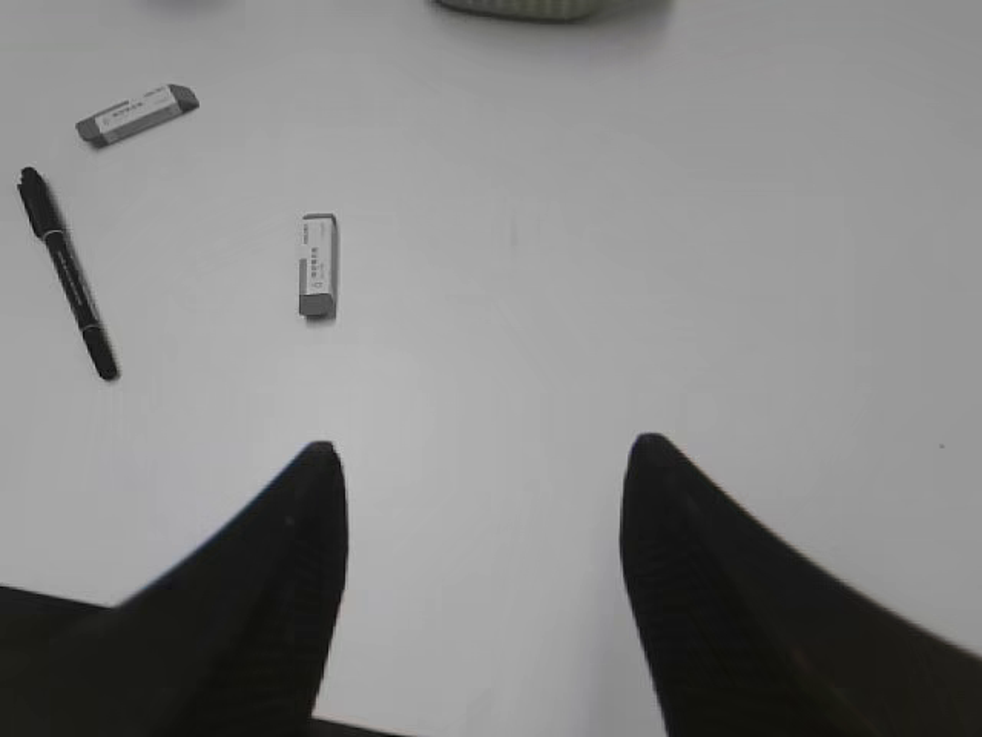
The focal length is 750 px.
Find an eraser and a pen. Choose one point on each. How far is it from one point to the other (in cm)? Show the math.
Eraser: pixel (164, 103), depth ≈ 41.9 cm
Pen: pixel (42, 214), depth ≈ 38.8 cm
Offset in the image plane ≈ 8.3 cm
Depth offset = 41.9 − 38.8 = 3.1 cm
Total distance = √(offset in the image plane² + depth offset²) = √(8.3² + 3.1²) = 8.9 cm
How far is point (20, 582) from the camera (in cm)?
31.6
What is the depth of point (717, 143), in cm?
41.5
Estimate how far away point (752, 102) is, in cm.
42.9
